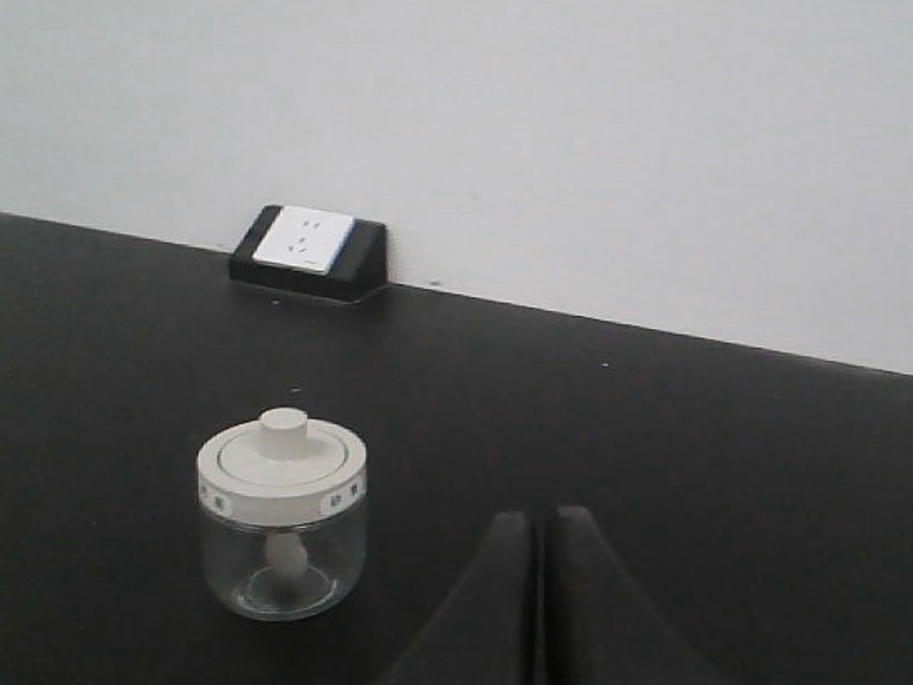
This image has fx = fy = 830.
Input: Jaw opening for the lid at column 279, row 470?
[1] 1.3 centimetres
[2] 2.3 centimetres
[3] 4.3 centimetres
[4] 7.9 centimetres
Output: [4] 7.9 centimetres
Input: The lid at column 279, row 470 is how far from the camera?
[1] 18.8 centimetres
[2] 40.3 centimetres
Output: [2] 40.3 centimetres
